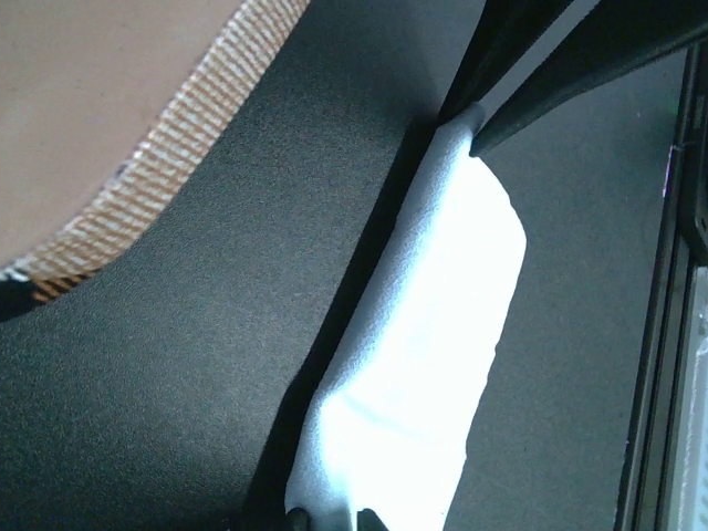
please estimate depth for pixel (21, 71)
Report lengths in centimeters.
About 7.4 centimeters.
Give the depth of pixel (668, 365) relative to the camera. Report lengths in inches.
About 11.4 inches.
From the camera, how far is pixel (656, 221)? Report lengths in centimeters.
About 29.5 centimeters.
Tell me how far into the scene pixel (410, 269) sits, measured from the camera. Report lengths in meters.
About 0.136 meters.
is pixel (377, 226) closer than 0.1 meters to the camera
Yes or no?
No.
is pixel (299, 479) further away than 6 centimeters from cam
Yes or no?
Yes.
